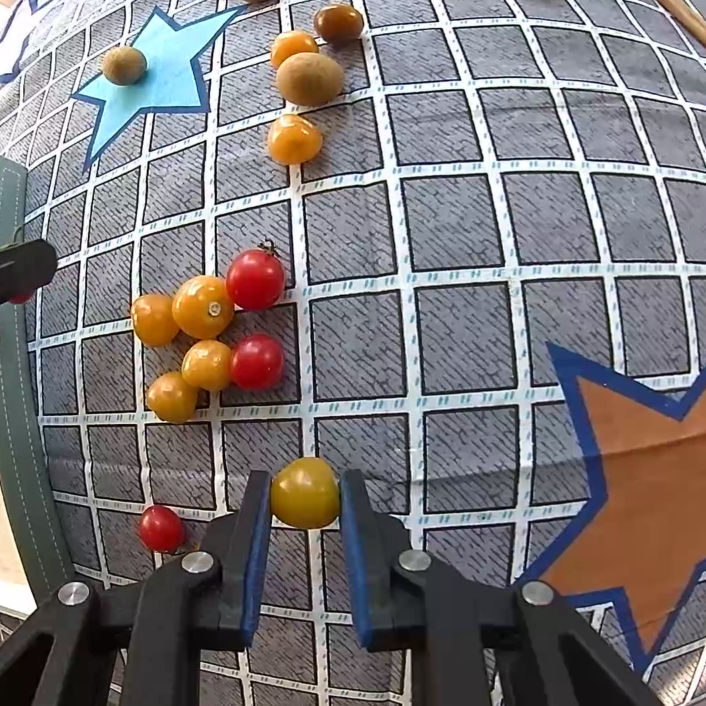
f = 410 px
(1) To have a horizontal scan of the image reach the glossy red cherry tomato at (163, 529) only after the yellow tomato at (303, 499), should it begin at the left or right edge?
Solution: Right.
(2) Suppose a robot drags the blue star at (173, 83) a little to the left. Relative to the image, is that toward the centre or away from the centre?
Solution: Away from the centre.
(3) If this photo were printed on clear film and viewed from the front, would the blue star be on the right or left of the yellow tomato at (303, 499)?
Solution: Left.
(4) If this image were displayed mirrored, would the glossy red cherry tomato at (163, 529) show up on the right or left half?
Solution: Right.
